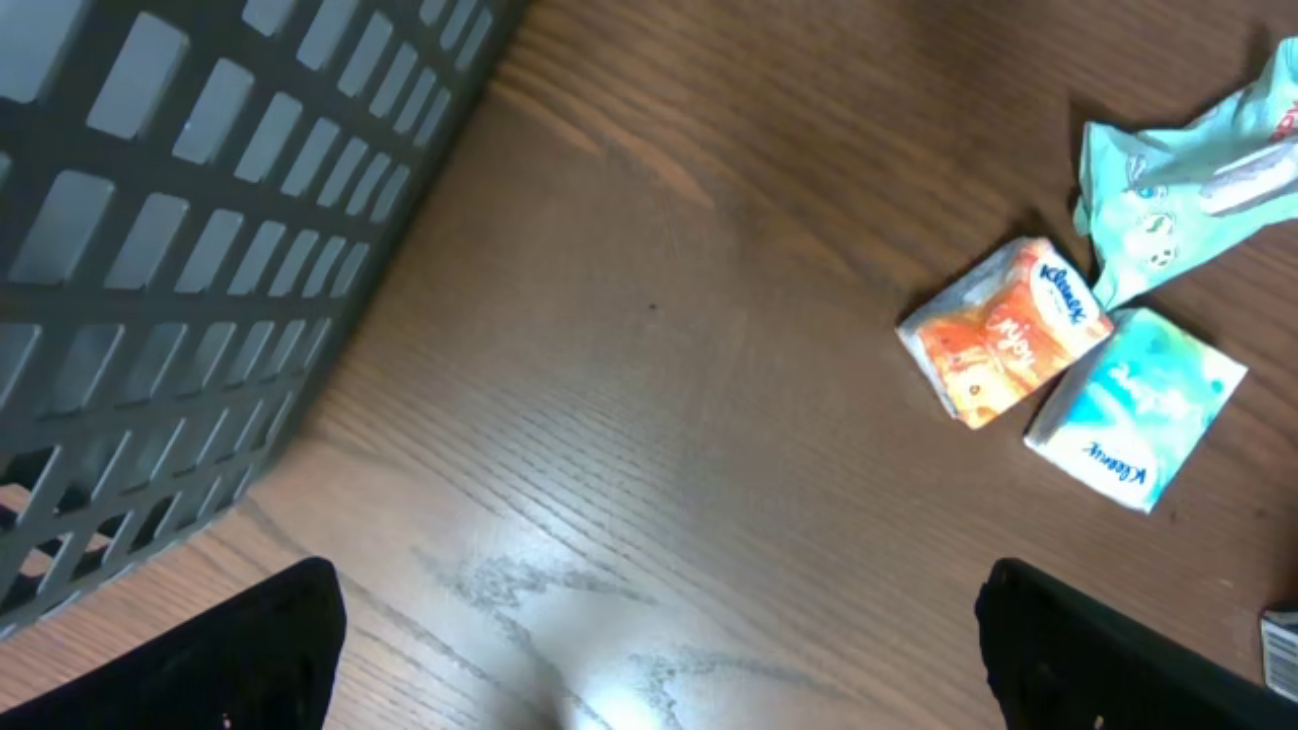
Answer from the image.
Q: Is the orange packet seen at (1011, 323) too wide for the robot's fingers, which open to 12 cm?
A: No
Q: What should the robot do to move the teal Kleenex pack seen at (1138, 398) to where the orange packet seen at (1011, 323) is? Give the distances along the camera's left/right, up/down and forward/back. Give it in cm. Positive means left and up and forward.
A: (+5.4, +3.1, +0.0)
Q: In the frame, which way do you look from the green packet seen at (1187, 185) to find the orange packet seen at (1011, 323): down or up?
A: down
